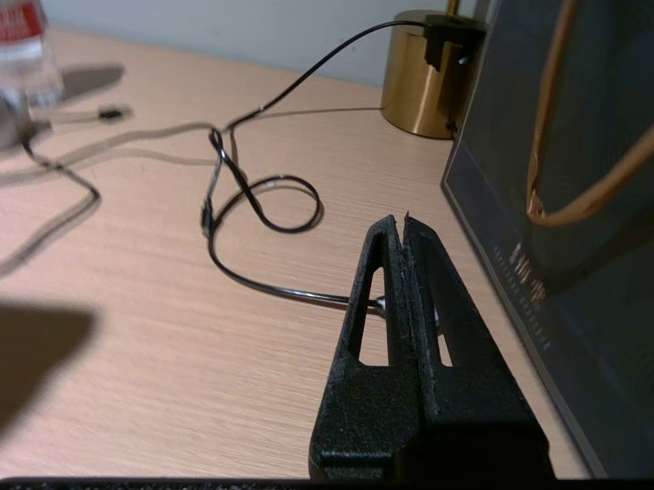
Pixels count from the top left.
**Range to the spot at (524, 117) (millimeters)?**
265 mm, roughly.

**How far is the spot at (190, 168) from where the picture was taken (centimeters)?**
Roughly 40.6 cm.

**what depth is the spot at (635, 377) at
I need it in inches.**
It's 7.6 in away.

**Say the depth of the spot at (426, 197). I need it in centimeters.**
That's 40.0 cm.

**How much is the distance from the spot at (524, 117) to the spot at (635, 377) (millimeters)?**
Estimated: 161 mm.

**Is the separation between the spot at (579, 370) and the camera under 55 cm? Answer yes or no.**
yes

